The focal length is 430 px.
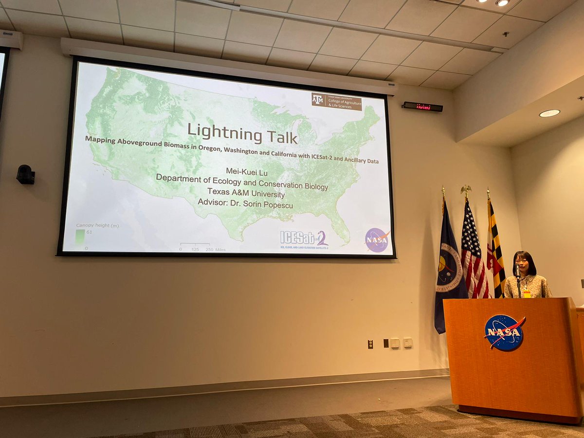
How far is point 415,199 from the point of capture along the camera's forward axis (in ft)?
16.3

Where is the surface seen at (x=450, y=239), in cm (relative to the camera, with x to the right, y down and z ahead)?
(178, 23, 481)

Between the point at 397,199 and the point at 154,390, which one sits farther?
the point at 397,199

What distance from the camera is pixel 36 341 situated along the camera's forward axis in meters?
3.67

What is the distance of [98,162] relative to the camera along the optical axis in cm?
401

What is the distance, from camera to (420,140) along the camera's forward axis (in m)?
5.11

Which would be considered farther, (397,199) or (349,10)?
(397,199)

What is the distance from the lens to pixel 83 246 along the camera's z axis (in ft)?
12.7

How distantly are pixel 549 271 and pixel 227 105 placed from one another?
3.99m

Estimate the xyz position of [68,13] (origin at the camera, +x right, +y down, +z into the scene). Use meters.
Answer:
(-1.98, -1.82, 3.80)

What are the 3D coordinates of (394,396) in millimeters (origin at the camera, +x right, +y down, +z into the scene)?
(883, 1521, 3672)

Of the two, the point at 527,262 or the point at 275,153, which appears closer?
the point at 527,262

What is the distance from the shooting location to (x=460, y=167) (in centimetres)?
521

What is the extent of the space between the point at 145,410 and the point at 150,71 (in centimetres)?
314

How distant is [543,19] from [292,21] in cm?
235

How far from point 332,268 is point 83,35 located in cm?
336

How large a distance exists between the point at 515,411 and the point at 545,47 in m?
3.29

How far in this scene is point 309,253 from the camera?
4.43 m

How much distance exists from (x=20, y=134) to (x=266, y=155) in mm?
2295

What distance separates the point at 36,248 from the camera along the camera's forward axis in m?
3.80

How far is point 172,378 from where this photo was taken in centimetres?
389
